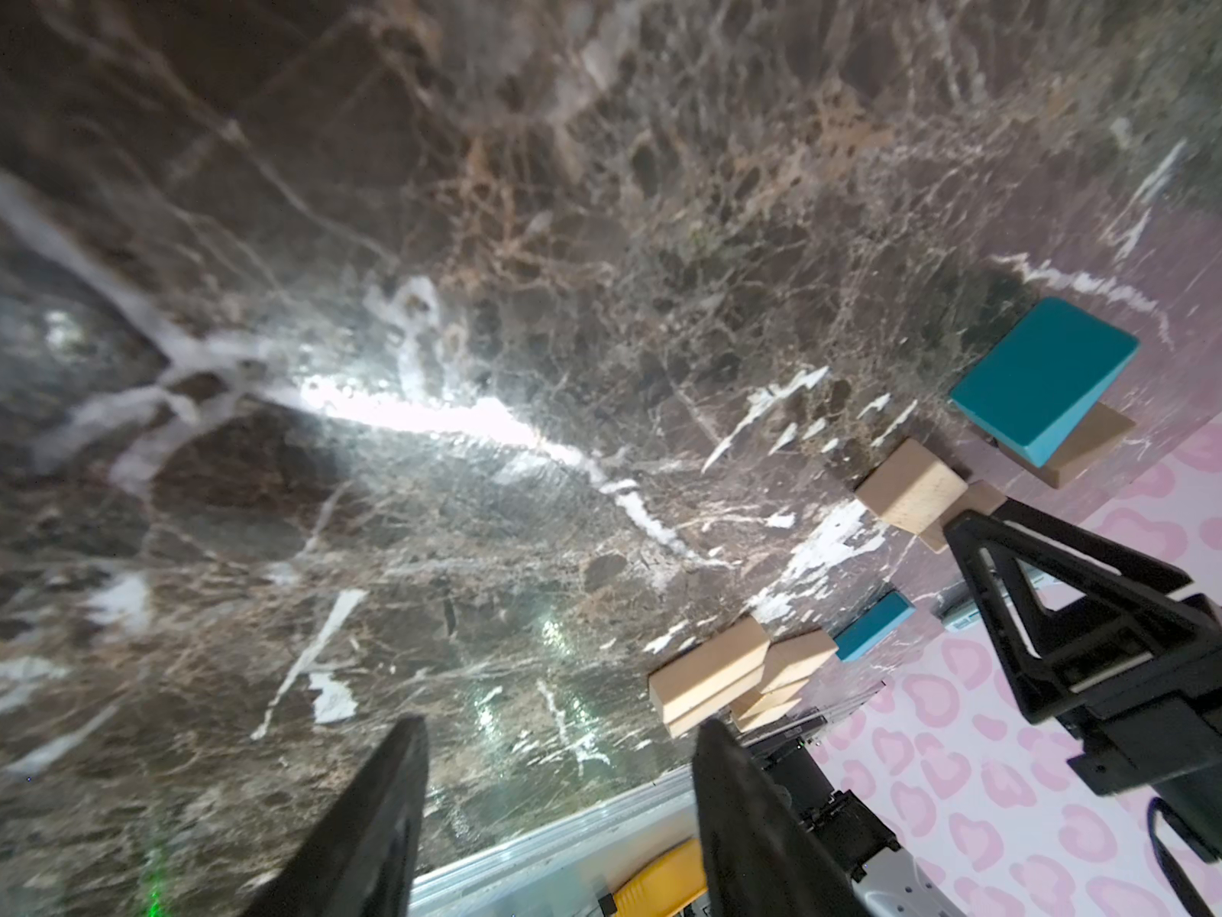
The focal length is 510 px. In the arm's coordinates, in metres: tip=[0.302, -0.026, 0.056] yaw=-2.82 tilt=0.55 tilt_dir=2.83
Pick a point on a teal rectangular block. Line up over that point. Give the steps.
Teal rectangular block: pixel (1028, 393)
Where the gripper would land: (476, 555)
Error right in the picture: about 0.187 m
Error up in the picture: about -0.004 m
Picture right, in the arm's axes = (cos(yaw), sin(yaw)) = (cos(-2.82), sin(-2.82)) = (-0.949, -0.316)
Picture up, in the arm's axes = (-sin(yaw), cos(yaw)) = (0.316, -0.949)
Move = error right * picture right + error up * picture up = 0.187 * (-0.949, -0.316) + (-0.004) * (0.316, -0.949) = (-0.179, -0.055) m
Goal = tip + move = (0.302, -0.026) + (-0.179, -0.055) = (0.123, -0.081) m
Length of the move = sqrt((-0.179)^2 + (-0.055)^2) = 0.187 m
Lined up before moving (within 0.02 m)? 0.187 >= 0.02, so no
